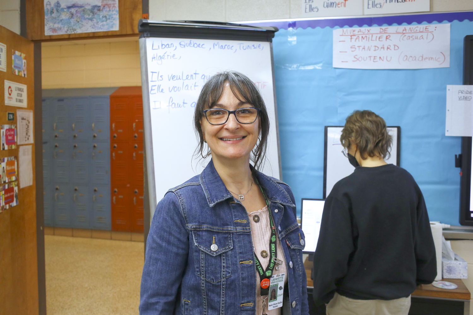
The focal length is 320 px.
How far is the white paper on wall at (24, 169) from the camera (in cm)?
220.5
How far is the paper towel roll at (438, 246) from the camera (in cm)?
161.7
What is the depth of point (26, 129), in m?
2.203
